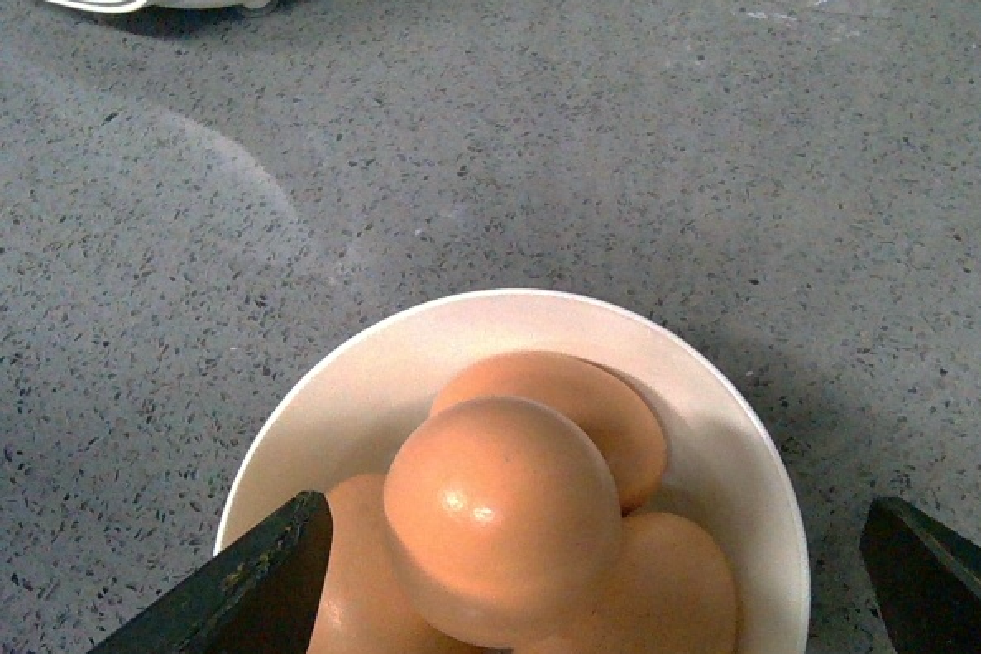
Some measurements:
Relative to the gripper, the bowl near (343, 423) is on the left.
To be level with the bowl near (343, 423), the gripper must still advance 5.1 centimetres.
